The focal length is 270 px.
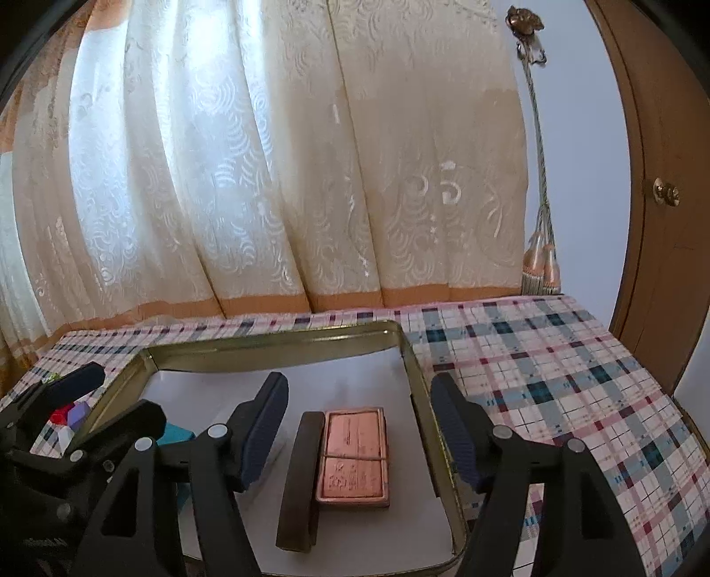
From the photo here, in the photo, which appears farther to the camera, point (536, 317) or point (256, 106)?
point (536, 317)

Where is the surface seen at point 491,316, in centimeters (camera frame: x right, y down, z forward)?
(16.7, 1.3, 31.2)

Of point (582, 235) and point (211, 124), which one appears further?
point (582, 235)

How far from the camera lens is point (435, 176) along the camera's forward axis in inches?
10.77

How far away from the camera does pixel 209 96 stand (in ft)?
0.725

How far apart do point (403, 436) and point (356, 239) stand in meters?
0.231

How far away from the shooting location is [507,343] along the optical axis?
0.263 metres

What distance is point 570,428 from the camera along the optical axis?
0.151 metres

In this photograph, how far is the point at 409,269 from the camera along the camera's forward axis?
0.340m

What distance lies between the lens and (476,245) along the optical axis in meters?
0.317

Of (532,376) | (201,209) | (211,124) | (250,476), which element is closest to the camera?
(250,476)

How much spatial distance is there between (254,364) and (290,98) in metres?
0.303

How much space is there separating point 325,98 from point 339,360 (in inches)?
11.20

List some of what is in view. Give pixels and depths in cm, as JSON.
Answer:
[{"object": "plaid tablecloth", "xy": [554, 368], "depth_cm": 21.4}, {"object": "dark brown bar", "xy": [299, 479], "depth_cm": 13.2}, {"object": "copper-coloured embossed tin", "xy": [352, 452], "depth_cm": 15.2}]

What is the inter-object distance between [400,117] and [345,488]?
1.083 ft

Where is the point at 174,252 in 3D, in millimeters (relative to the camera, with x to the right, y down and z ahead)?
(-277, -80, 338)

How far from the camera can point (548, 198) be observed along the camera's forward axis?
32.3cm

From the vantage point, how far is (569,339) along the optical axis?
0.246m
